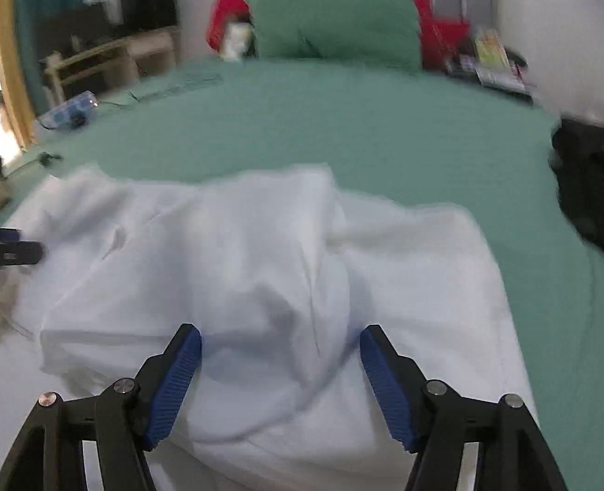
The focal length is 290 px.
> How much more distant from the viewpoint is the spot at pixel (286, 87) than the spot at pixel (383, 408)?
40.9 cm.
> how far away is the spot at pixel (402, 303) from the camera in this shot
12.5 cm.
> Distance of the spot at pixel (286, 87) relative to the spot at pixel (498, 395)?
55.5 cm.
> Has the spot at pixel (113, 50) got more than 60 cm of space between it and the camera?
Yes.
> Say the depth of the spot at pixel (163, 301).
11.9 cm.
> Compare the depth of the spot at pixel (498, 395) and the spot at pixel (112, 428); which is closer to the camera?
The spot at pixel (112, 428).
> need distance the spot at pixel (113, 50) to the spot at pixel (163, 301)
186.7 cm.
